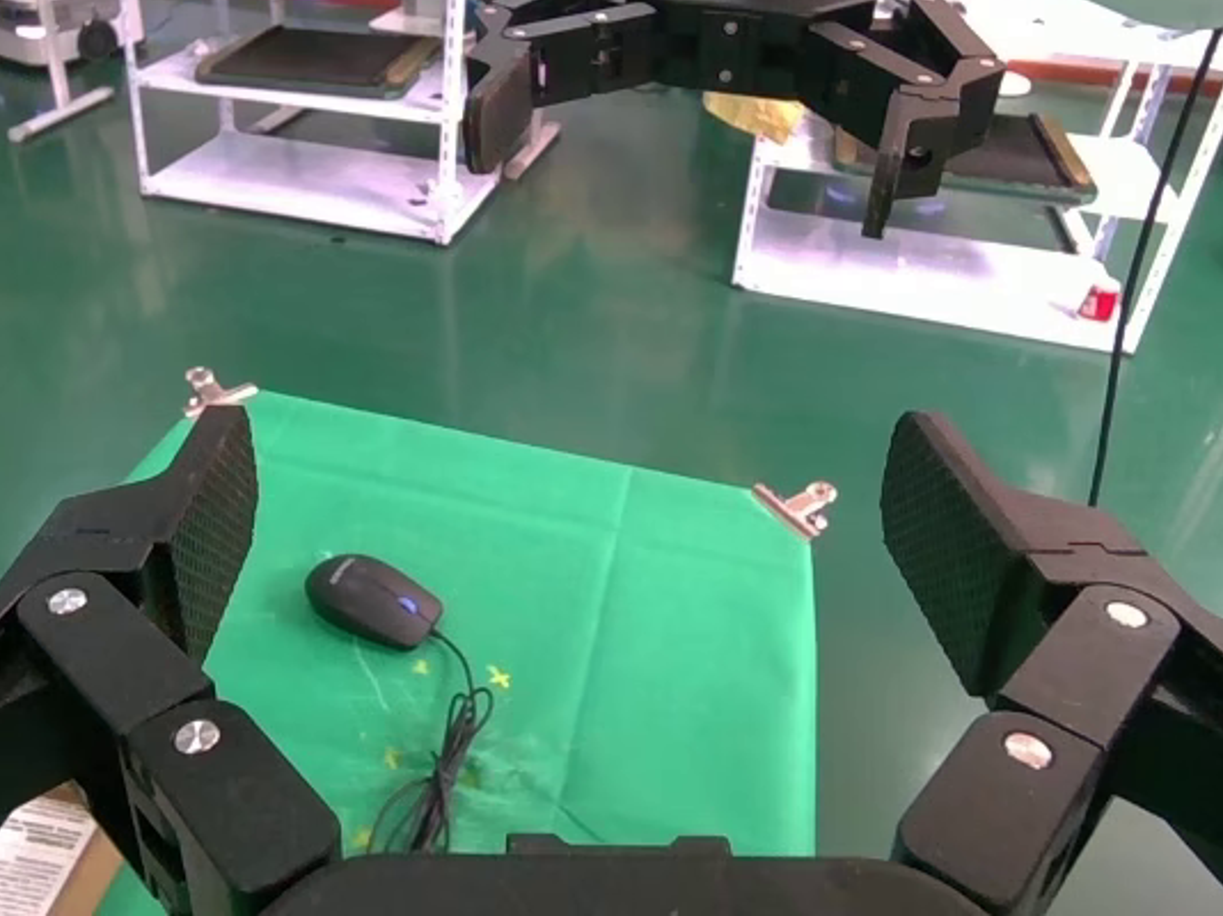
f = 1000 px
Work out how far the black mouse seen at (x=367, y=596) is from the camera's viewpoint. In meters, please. Its depth is about 0.692 m.
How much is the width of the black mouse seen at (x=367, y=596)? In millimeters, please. My estimate is 52 mm.
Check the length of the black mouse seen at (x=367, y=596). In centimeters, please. I'd say 9.2 cm.
